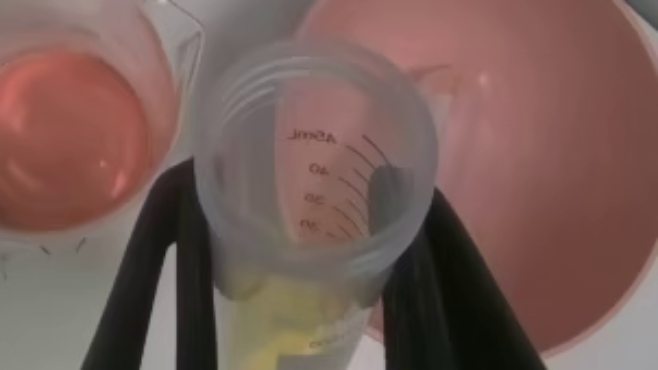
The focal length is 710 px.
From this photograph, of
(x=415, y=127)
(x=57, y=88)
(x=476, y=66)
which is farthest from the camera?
(x=476, y=66)

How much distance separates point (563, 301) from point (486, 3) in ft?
0.383

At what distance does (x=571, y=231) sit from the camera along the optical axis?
0.959 feet

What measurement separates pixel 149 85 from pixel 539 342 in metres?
0.178

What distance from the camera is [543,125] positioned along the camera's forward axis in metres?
0.307

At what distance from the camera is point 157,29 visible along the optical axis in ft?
0.948

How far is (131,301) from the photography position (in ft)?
0.298

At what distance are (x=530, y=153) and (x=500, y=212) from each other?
0.090ft

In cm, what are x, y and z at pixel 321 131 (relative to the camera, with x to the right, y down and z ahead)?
(-0.2, -0.9, 11.7)

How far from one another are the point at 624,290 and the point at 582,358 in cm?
9.3

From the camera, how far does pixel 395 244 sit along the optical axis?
3.80 inches

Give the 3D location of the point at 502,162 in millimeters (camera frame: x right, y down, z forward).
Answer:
(72, -9, 314)

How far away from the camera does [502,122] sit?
0.313m

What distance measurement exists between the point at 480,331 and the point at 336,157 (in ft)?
0.142

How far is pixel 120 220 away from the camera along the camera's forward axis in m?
0.276

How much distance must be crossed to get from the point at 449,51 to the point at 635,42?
0.068 m

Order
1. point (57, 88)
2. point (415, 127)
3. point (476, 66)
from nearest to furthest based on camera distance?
point (415, 127), point (57, 88), point (476, 66)

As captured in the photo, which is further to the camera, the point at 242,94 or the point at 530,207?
the point at 530,207

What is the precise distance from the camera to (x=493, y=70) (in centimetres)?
30.7

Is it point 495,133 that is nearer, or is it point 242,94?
point 242,94

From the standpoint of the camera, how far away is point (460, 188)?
0.313 meters

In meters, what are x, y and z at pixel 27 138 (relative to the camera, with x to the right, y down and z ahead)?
(-0.119, -0.019, 0.266)
